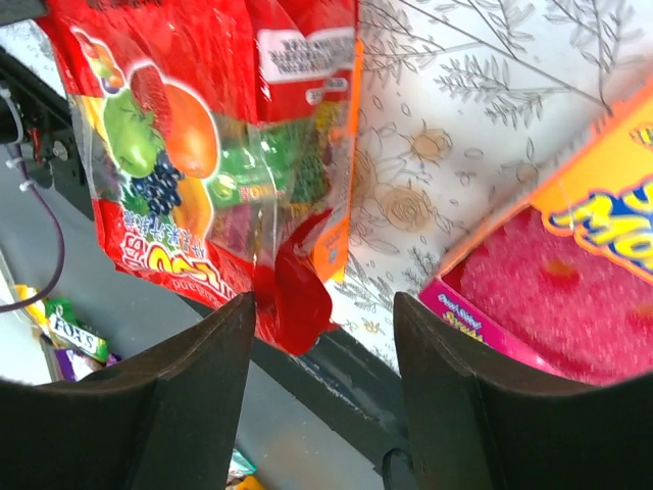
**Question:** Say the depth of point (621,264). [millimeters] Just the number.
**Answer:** 142

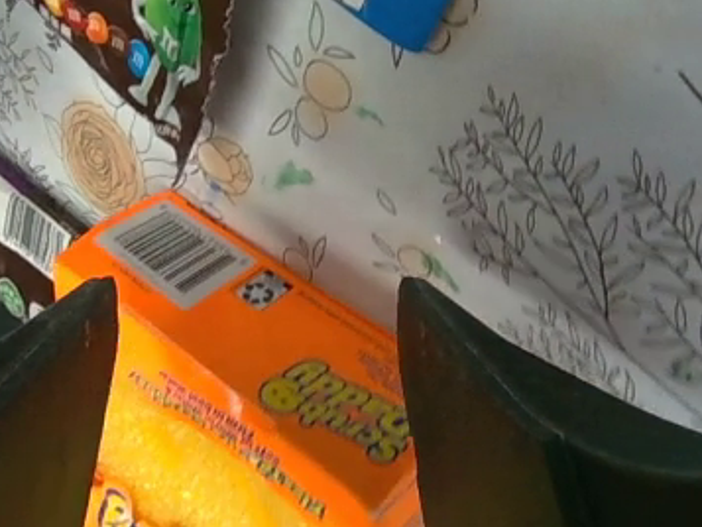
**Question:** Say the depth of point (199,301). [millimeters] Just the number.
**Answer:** 184

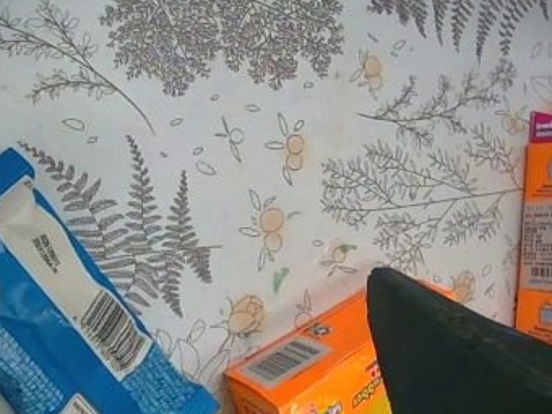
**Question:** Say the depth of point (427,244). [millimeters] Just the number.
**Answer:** 348

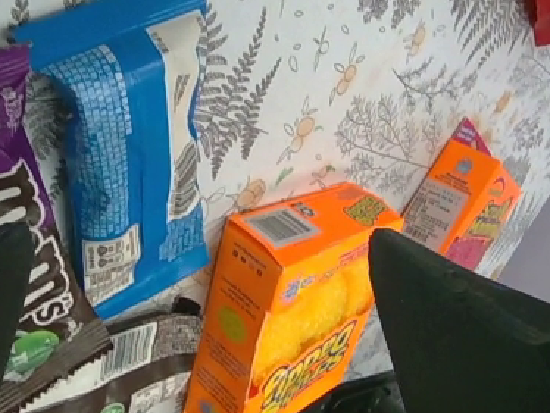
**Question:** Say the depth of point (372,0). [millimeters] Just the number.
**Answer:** 281

